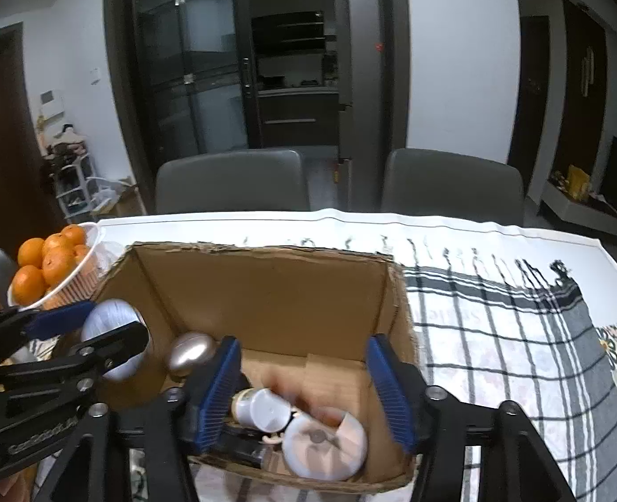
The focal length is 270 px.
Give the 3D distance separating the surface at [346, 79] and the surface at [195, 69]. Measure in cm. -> 78.9 cm
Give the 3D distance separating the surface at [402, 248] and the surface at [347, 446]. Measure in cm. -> 32.8 cm
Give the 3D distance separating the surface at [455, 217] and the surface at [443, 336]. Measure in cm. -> 32.9 cm
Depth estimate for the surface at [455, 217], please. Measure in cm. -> 52.5 cm
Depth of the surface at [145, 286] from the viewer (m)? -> 0.233 m
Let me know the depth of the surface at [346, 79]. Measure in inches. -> 48.1 in
